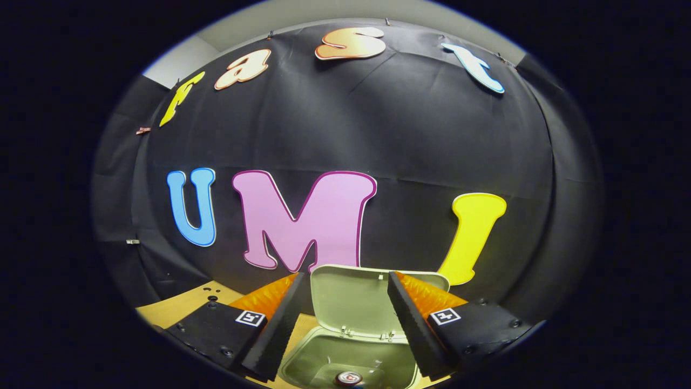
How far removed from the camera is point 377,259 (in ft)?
1.189

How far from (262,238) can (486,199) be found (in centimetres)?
54.3

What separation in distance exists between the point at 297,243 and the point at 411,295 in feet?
1.082

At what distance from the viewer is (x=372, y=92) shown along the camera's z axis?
297mm

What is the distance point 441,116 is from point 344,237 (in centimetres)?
35.7

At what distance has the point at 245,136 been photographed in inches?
13.93

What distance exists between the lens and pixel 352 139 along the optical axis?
323mm

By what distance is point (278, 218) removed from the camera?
377mm

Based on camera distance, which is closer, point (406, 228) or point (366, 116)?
point (366, 116)

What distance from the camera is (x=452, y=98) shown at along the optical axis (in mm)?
265

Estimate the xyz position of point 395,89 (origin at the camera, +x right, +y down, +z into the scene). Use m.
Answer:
(0.107, -0.263, 0.287)

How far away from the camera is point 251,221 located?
0.395m

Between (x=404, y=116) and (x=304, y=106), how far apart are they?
213mm

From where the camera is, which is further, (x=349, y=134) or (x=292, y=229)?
(x=292, y=229)

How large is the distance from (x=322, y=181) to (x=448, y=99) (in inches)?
13.84

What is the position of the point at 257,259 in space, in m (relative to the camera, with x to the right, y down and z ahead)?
(-0.252, 0.193, 0.427)

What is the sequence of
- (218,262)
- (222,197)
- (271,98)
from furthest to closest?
(218,262) > (222,197) > (271,98)

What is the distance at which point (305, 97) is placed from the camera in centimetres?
32.1

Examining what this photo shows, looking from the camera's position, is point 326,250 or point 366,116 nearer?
point 366,116

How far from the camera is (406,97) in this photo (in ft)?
0.939

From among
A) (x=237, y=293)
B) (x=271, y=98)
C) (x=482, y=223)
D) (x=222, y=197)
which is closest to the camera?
(x=482, y=223)

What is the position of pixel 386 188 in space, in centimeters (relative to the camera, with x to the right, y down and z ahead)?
(7.9, -2.4, 32.9)

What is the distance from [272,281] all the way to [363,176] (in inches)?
17.27
